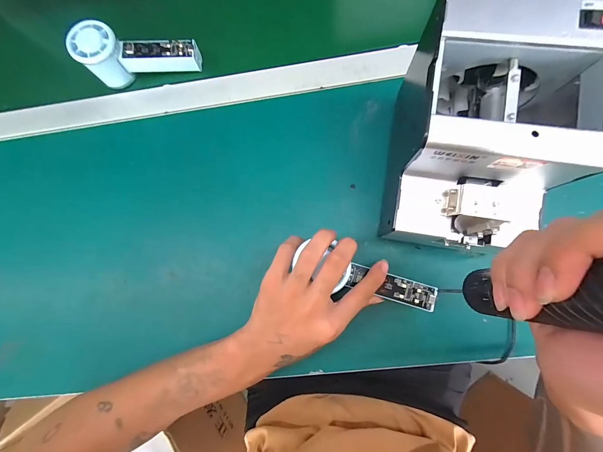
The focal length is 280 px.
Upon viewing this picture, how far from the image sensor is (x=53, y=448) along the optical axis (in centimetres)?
25.4

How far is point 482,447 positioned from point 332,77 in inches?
23.32

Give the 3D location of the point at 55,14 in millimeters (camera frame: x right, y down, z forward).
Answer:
(-675, -582, 759)

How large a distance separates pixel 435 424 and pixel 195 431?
64.3cm

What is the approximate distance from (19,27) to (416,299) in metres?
1.077

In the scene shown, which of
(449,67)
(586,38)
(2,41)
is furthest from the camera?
(2,41)

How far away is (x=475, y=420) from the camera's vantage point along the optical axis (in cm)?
44.2

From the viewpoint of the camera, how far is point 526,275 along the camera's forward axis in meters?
0.139

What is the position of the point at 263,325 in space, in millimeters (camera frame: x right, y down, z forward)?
(-36, 96, 270)

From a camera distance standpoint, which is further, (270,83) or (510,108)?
(270,83)

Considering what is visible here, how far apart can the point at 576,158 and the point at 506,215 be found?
55mm

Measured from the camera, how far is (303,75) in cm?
37.5

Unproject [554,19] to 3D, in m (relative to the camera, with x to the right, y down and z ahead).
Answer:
(0.178, -0.145, 0.194)

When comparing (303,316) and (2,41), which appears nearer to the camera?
(303,316)

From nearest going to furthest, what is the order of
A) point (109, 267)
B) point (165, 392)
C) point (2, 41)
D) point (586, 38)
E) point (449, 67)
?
point (586, 38), point (449, 67), point (165, 392), point (109, 267), point (2, 41)

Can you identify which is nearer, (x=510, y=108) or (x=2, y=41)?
(x=510, y=108)

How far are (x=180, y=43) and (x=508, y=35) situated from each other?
355mm

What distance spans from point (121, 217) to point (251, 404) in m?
0.440

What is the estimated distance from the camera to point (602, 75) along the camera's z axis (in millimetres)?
193

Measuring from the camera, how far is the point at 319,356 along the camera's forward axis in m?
0.320

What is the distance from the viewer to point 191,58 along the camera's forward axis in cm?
35.7

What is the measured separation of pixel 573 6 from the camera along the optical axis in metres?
0.192

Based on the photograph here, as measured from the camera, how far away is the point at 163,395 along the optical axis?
26.9cm
